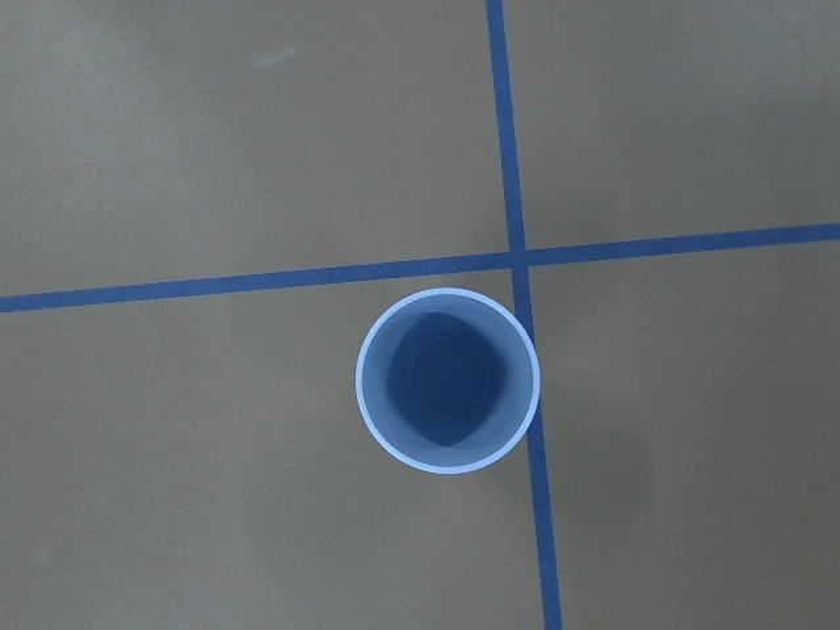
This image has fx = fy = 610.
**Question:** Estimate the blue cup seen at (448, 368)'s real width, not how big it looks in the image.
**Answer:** My estimate is 3.1 inches.

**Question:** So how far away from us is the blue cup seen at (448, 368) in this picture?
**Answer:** It's about 14.4 inches away.

